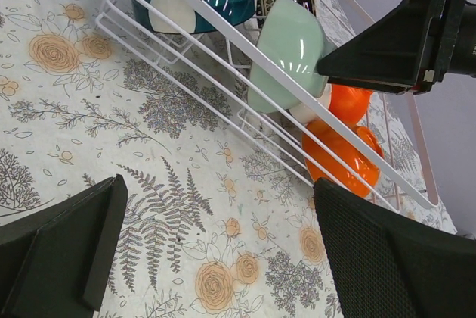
to line up with the gripper, the pale green bowl seen at (290, 43) should go in the frame to the left.
Against the dish rack seen at (168, 47), in depth from the camera, the orange bowl seen at (350, 98) is farther.
To bring the orange bowl seen at (350, 98) to the horizontal middle of the image, push it to the left.
With respect to the fingertips, the dish rack seen at (168, 47) shows up on the left side of the frame.
Relative to the orange bowl seen at (350, 98), the pale green bowl seen at (290, 43) in camera depth is closer.
